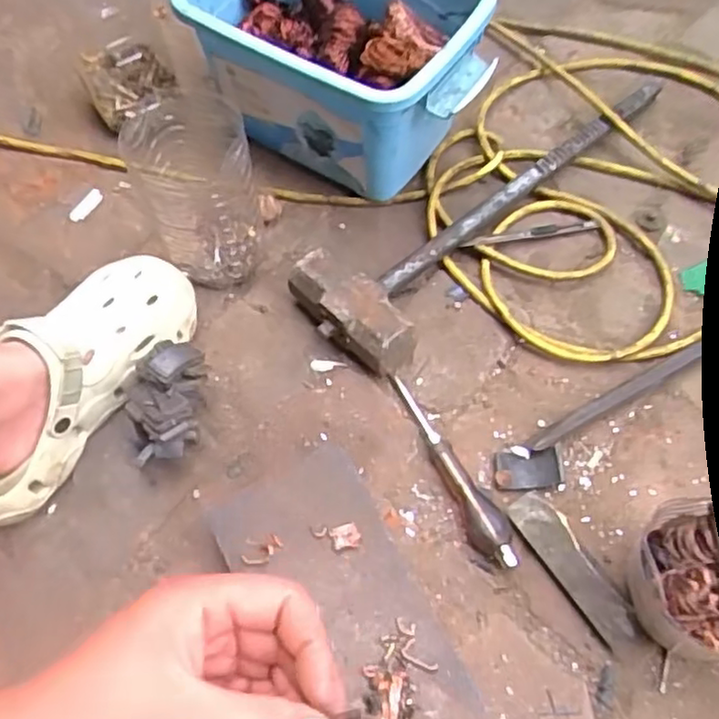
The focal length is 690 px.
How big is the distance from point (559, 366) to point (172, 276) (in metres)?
0.36

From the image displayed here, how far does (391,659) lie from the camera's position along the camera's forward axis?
1.571ft

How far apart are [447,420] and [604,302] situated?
193 mm

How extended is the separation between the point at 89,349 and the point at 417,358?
0.29 meters

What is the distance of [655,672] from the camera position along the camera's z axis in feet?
1.70

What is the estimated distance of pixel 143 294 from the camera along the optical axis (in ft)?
2.02

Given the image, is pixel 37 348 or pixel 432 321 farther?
pixel 432 321

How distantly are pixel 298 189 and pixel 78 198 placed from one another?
0.24 meters

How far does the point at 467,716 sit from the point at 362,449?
0.23 meters

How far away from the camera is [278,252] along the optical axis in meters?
0.71

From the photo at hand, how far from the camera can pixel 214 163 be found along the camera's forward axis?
67.1cm

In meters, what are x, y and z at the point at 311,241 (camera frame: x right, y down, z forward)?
(-0.050, -0.122, 0.718)

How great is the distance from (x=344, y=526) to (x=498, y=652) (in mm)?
157

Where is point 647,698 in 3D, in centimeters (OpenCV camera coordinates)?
(21.2, 24.9, 51.0)

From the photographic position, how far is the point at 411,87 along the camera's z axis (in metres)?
0.59

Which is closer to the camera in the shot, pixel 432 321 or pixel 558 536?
pixel 558 536

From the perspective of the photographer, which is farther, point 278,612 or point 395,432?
point 395,432

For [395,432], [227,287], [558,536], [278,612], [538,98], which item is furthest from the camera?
[538,98]

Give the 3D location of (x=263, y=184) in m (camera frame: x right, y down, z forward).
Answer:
(-0.102, -0.184, 0.732)

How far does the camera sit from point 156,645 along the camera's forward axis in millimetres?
255

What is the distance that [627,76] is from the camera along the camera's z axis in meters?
0.75

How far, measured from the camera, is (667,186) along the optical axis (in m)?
0.71

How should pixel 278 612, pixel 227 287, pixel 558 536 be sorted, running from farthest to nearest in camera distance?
pixel 227 287 > pixel 558 536 > pixel 278 612
